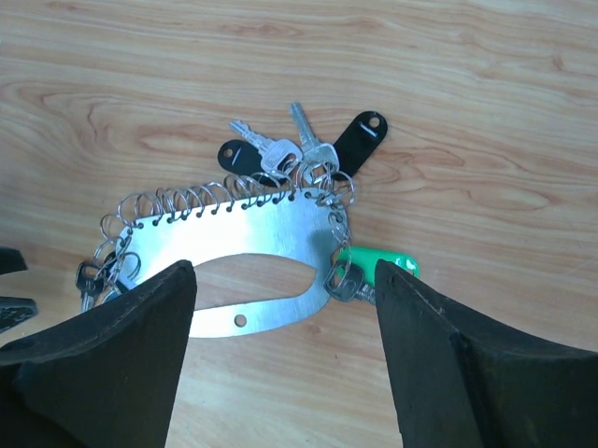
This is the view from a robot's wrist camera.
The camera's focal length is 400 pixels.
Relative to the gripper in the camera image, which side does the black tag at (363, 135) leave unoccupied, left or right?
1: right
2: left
2

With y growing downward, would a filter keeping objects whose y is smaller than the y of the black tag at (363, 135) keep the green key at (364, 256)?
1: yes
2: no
2

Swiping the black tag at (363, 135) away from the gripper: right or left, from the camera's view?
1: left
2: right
2

